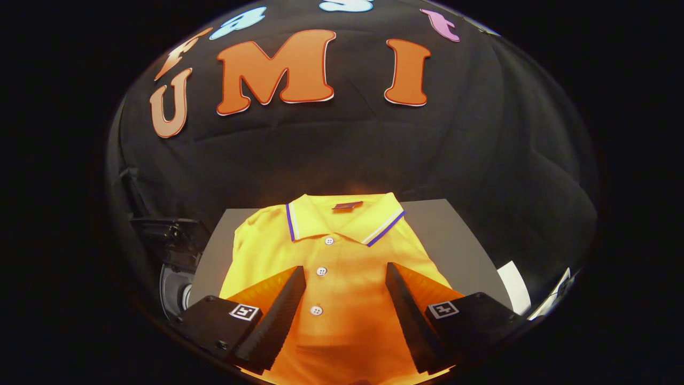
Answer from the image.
What's the spatial distance between point column 460, row 159 and the black cloth wall @ column 342, row 154, in millimetres? Reply in plain English. 622 millimetres or so.
distance camera the black cloth wall @ column 342, row 154
In millimetres, please. Reply in plain English. Roughly 670 millimetres.
Does the gap between the lens and point column 364, row 113 exceed 300 millimetres? yes
How far away from the viewer does point column 460, row 159 sit, in millimetres? Reply in plain English. I'd estimate 759 millimetres.
How far away from the viewer does point column 319, row 113 sit, in millimetres? Reply in plain English. I'd say 544 millimetres.
Pick the nearer of point column 377, row 154 and point column 302, row 133. Reply in plain English. The closer one is point column 302, row 133.
